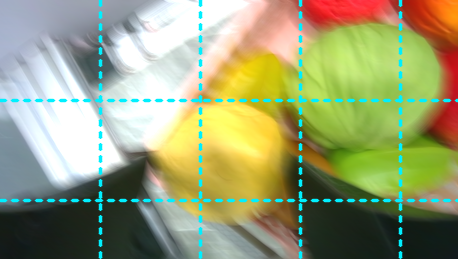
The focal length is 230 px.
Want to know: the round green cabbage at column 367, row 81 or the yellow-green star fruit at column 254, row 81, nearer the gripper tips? the yellow-green star fruit
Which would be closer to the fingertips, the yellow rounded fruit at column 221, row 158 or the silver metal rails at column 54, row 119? the yellow rounded fruit
